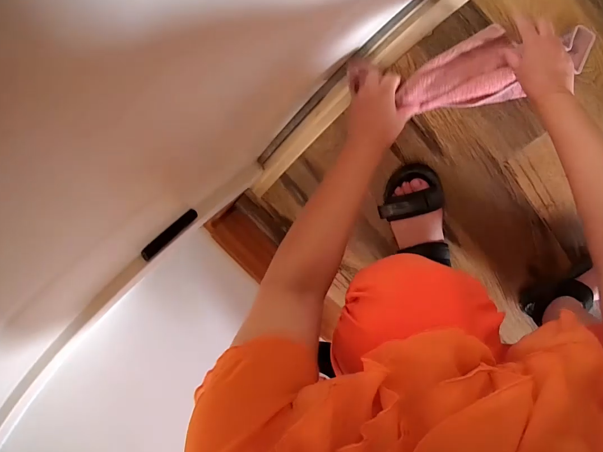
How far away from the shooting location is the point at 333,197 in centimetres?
39.1

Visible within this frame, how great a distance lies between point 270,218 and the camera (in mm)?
702

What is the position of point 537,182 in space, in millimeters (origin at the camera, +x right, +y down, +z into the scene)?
(362, -65, 438)

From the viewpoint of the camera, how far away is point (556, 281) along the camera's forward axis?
500mm

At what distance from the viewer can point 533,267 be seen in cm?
51.2

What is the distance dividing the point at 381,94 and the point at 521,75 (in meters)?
0.175

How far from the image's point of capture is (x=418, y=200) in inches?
19.51

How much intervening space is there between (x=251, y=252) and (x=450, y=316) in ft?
1.716

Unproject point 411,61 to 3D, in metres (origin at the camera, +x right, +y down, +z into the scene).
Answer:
(0.150, -0.237, 0.435)

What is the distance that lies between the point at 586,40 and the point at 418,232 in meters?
0.401

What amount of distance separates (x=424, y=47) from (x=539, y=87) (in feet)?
0.644

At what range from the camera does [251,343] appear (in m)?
0.254

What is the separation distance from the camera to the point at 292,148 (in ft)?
1.962

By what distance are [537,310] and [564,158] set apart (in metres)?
0.427

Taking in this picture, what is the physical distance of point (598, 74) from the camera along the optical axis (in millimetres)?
312

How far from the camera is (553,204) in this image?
1.446ft

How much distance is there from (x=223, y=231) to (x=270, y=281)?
0.356m

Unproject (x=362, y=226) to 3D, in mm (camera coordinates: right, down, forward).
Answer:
(109, 1, 609)
